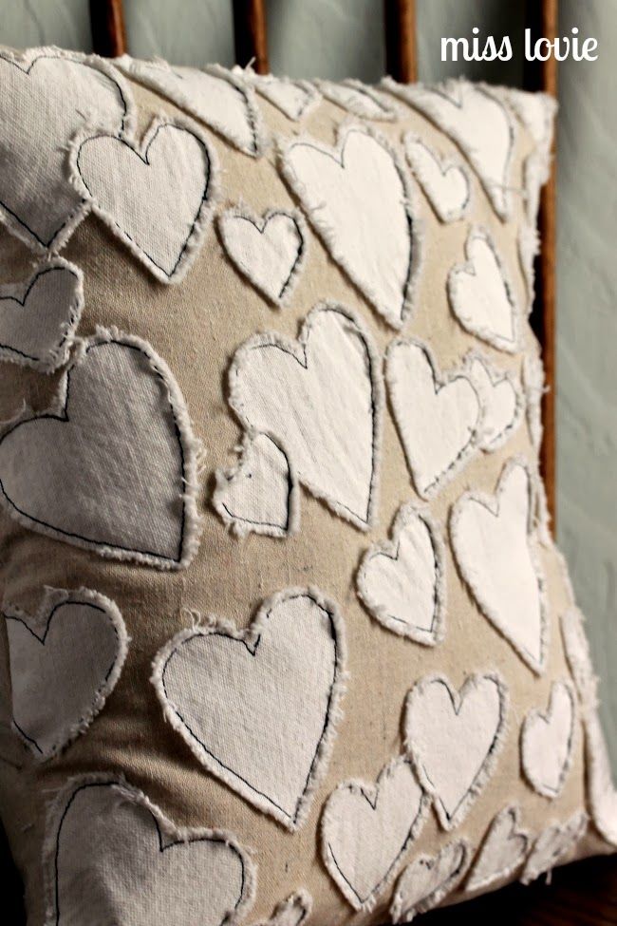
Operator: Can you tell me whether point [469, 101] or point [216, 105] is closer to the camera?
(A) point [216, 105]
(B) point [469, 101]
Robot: A
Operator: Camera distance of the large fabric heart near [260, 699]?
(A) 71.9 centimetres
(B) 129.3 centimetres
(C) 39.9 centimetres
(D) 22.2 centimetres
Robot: A
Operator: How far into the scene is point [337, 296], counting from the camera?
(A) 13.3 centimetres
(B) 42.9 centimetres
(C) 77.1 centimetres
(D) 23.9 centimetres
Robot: C
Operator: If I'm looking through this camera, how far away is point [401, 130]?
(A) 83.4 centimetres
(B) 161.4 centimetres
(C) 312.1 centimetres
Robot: A
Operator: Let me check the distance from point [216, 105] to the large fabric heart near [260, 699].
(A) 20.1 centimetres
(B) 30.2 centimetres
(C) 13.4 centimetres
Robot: B
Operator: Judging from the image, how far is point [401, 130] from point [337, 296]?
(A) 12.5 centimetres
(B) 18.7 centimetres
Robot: A
